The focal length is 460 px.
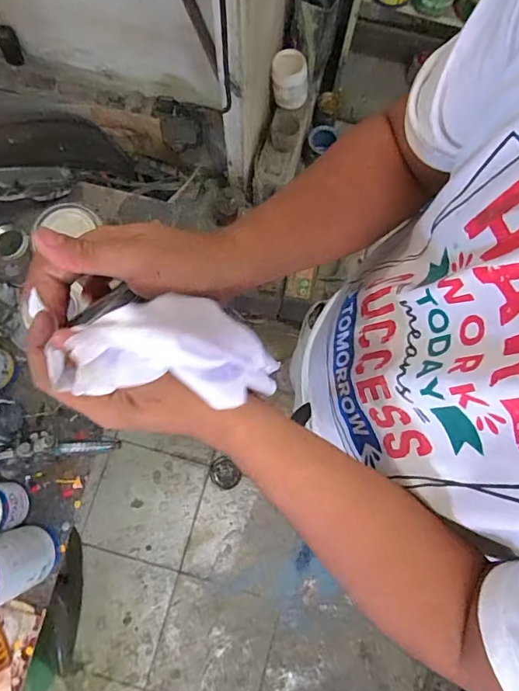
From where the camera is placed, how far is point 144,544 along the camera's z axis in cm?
138.0

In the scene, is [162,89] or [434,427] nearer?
[434,427]

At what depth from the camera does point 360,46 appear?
1.56m

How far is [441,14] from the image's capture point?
1.24 m

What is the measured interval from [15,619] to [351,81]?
1.74 meters

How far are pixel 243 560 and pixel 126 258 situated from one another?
51.38 inches

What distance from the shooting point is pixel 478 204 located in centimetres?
27.7

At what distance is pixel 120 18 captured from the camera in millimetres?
1275

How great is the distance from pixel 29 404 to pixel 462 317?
2.282 feet

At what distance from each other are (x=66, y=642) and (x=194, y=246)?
1.44 m

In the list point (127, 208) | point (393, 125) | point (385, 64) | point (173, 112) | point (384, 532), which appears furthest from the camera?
point (385, 64)

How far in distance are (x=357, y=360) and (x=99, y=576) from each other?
4.230 feet

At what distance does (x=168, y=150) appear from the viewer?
1.58m

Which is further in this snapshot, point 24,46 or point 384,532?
point 24,46

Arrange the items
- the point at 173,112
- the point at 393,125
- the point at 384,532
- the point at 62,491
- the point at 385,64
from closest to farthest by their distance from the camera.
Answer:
the point at 384,532 → the point at 393,125 → the point at 62,491 → the point at 173,112 → the point at 385,64

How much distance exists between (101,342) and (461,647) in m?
0.29

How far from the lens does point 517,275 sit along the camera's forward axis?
9.64 inches

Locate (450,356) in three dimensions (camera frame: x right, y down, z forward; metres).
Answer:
(0.120, 0.007, 0.288)

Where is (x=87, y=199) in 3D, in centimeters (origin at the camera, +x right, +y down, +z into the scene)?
(-30.1, -25.6, 81.0)

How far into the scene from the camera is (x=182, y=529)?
4.574ft

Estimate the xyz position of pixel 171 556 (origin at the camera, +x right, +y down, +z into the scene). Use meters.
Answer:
(-0.259, 0.620, 1.379)

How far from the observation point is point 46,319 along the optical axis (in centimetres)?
28.9
